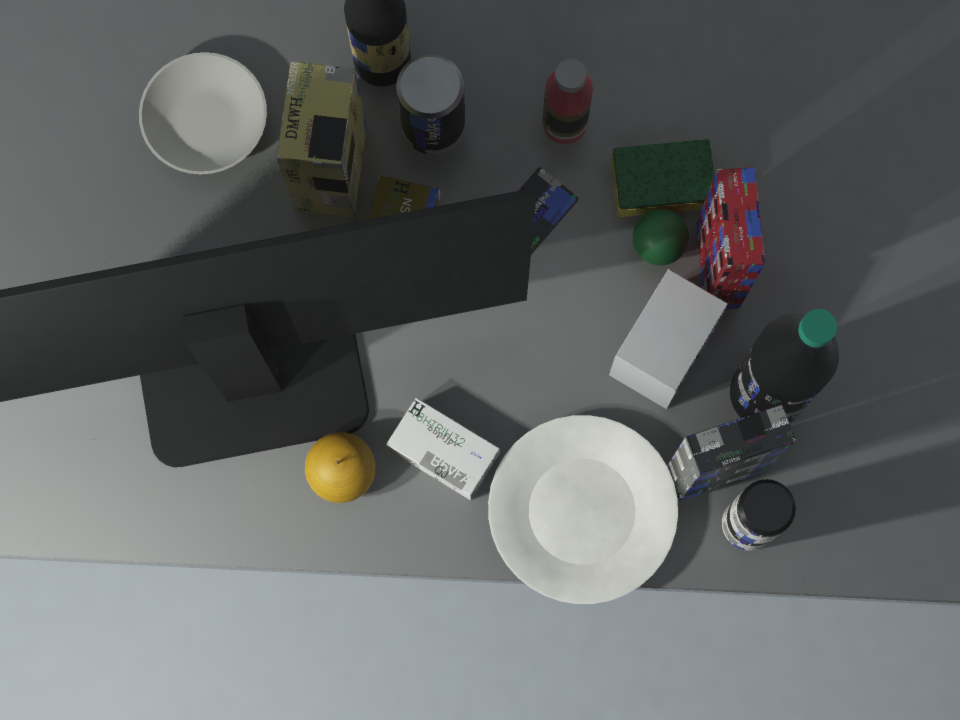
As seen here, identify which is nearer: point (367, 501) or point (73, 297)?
point (73, 297)

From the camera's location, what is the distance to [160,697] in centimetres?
269.5

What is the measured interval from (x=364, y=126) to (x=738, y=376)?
1.507 feet

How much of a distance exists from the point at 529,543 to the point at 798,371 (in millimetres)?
342

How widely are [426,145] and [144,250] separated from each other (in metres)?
0.31

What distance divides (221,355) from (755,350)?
48.3cm

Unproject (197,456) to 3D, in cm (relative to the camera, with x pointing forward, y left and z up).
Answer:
(187.7, 28.1, -9.6)

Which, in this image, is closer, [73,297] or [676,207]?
[73,297]

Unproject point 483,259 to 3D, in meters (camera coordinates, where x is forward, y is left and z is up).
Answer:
(1.646, -0.003, 0.088)

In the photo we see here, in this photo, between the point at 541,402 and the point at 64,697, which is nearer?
the point at 541,402

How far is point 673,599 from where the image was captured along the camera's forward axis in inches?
107.15

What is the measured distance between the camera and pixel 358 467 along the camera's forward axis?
5.988ft

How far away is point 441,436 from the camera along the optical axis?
1.86 metres

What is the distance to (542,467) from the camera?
1878 millimetres

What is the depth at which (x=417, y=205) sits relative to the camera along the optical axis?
1.91m

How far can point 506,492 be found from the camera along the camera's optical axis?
186.4cm

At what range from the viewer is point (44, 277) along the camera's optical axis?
1925 millimetres
